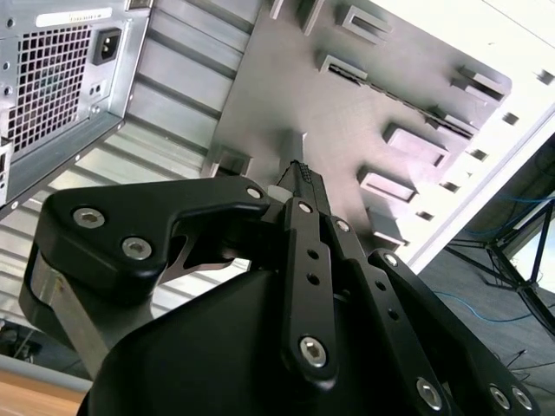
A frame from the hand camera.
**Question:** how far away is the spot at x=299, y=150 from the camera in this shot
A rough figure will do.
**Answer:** around 28 centimetres

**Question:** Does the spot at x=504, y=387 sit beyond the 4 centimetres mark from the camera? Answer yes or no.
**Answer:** yes

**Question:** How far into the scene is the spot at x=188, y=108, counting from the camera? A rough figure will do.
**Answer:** around 31 centimetres

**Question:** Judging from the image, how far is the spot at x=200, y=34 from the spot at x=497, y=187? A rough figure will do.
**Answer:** around 32 centimetres

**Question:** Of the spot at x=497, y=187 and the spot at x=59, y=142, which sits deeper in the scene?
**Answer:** the spot at x=497, y=187

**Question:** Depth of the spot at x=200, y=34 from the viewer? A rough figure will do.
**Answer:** around 28 centimetres

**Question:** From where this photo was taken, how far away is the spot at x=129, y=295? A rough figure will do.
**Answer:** around 7 centimetres

